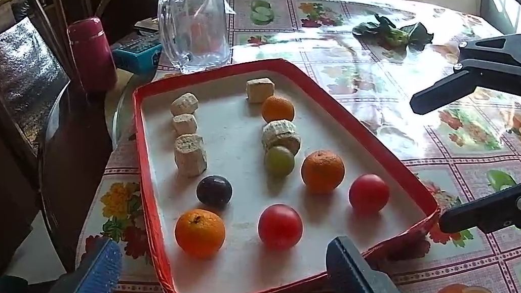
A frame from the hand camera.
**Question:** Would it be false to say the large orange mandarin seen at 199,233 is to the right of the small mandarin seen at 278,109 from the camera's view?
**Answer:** yes

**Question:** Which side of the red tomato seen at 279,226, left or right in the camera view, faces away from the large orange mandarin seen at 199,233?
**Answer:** right

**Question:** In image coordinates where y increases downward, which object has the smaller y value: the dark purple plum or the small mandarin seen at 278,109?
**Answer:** the small mandarin

